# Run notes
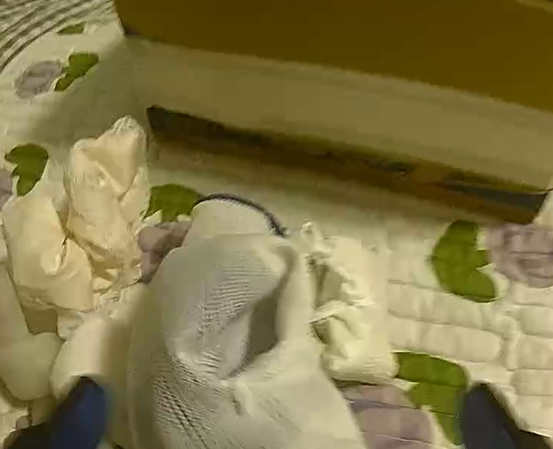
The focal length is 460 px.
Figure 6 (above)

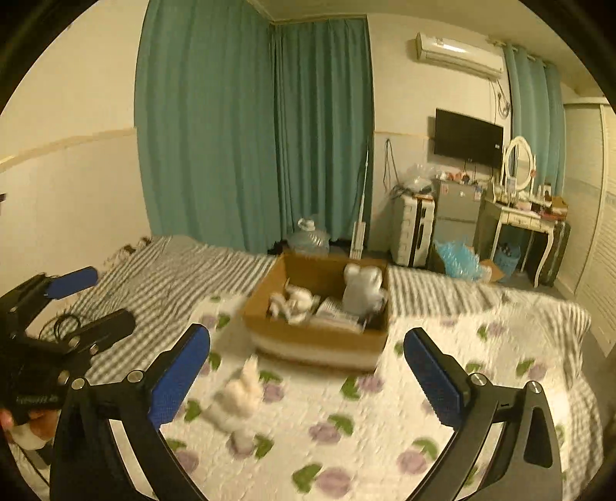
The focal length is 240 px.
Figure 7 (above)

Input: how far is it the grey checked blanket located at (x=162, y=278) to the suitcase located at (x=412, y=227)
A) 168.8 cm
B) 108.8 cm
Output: A) 168.8 cm
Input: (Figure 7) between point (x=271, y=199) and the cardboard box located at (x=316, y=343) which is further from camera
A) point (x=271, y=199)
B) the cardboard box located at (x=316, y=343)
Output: A) point (x=271, y=199)
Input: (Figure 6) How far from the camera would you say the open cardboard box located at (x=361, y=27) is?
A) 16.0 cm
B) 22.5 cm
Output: A) 16.0 cm
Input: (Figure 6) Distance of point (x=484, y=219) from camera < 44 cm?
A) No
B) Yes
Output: B) Yes
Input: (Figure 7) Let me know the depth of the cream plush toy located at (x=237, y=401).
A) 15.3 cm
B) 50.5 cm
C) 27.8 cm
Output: C) 27.8 cm
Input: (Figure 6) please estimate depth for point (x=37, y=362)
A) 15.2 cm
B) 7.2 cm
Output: A) 15.2 cm
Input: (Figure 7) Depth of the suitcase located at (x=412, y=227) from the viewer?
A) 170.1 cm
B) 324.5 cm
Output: A) 170.1 cm
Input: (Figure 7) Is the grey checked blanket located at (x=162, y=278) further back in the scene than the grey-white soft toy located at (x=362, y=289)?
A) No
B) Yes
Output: B) Yes
